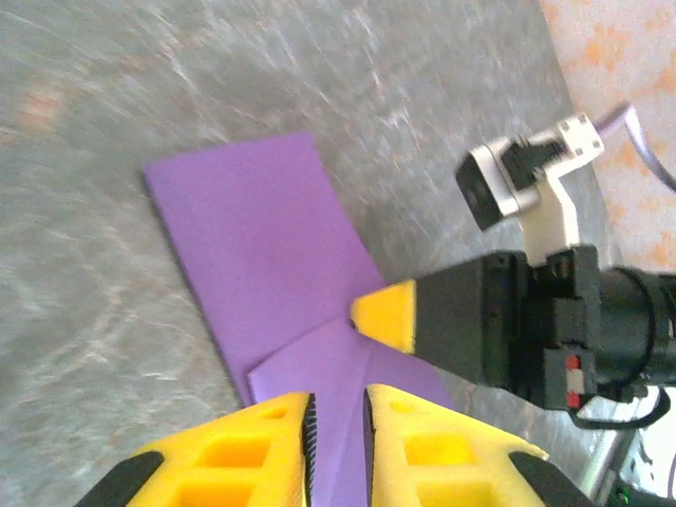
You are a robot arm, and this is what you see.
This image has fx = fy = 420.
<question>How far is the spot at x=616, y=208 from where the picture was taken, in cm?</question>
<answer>57.1</answer>
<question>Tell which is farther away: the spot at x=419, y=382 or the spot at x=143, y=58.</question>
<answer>spot at x=419, y=382</answer>
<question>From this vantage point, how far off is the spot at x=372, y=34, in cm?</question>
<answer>28.5</answer>
